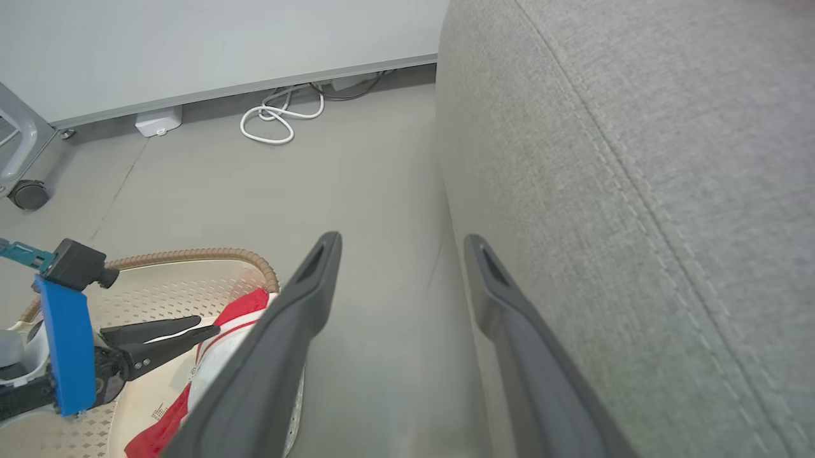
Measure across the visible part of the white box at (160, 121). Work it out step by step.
True size ≈ 10.1 cm
Edges: (136, 127), (181, 117)
Apparent size = √((181 − 136)² + (127 − 117)²) = 46 px
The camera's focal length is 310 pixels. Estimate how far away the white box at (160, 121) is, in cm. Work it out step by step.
Depth = focal length × true size / apparent size = 310 × 10.1 / 46 = 68.1 cm
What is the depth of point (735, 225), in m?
0.091
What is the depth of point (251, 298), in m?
0.354
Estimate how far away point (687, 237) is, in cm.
9.7
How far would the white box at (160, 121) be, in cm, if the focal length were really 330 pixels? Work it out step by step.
Depth = focal length × true size / apparent size = 330 × 10.1 / 46 = 72.5 cm
